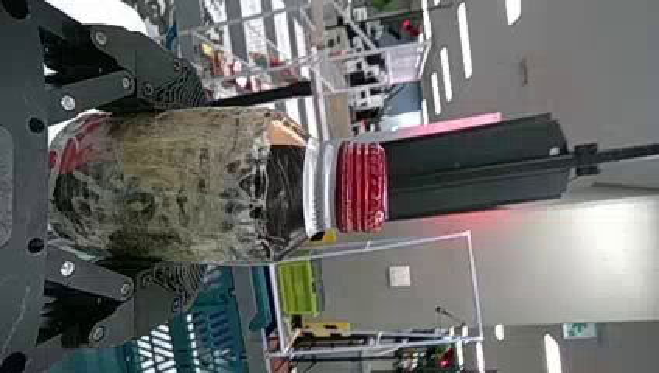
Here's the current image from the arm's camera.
Question: Locate the bottle with one point.
Answer: [193, 187]

